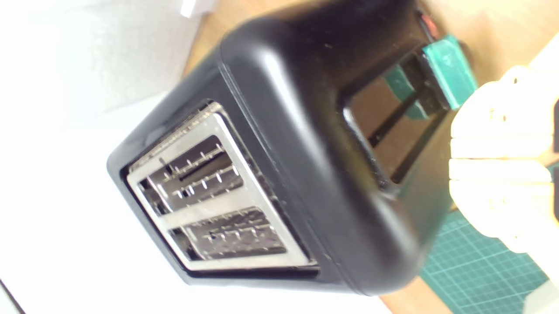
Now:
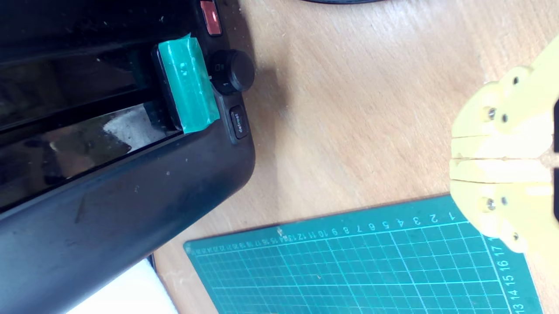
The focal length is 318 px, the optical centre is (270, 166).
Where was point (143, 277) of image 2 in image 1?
hidden
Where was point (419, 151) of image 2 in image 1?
out of view
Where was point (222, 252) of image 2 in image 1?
[439, 232]
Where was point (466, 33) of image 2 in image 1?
out of view
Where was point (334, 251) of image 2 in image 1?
out of view
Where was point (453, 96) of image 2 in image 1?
out of view
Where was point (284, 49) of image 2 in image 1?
[485, 31]
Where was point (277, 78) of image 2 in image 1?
[481, 56]
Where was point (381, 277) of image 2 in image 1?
out of view
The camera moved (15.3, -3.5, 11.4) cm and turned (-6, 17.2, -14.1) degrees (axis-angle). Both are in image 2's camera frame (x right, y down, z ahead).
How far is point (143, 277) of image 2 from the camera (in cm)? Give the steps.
Match in image 1: hidden, so can't triangulate
Depth ≈ 63.0 cm
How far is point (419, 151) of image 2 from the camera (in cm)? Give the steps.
Match in image 1: out of view, so can't triangulate
Depth ≈ 26.9 cm
